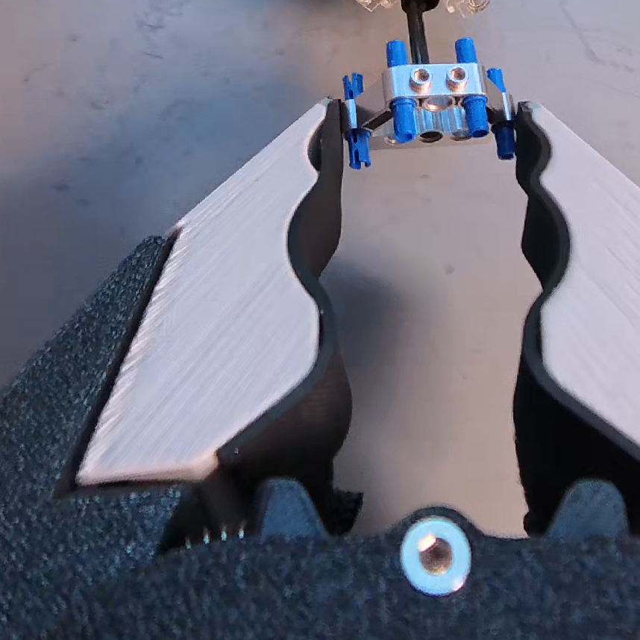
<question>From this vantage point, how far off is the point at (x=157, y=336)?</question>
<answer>Roughly 85 mm</answer>
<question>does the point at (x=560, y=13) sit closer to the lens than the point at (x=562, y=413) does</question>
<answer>No</answer>
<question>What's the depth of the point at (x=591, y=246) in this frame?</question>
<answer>Roughly 86 mm</answer>
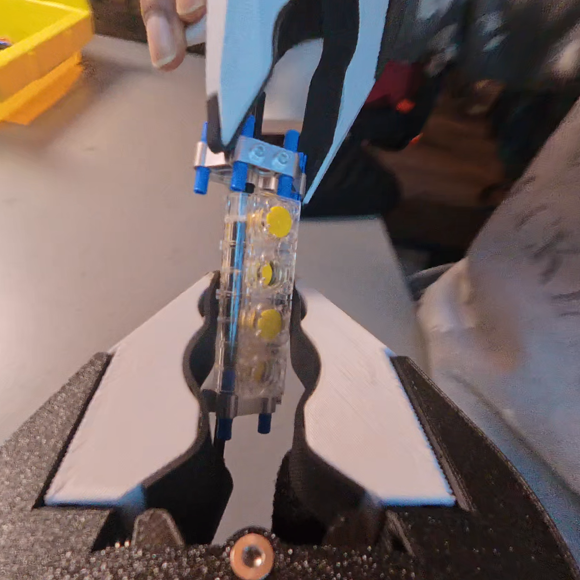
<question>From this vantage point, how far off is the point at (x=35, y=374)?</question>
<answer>Roughly 187 mm</answer>
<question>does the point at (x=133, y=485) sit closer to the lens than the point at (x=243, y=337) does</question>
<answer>Yes</answer>
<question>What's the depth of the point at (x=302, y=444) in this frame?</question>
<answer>Roughly 73 mm</answer>
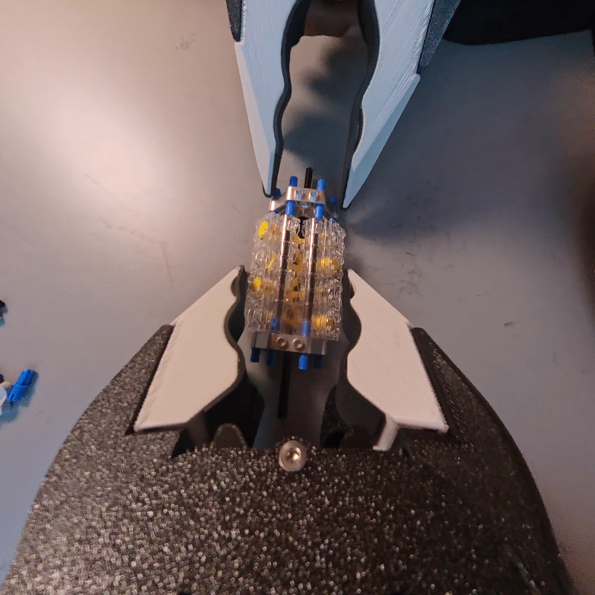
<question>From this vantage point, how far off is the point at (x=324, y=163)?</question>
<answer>Roughly 170 mm</answer>
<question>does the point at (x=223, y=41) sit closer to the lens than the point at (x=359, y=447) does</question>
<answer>No</answer>
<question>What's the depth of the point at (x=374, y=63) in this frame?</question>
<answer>Roughly 112 mm</answer>
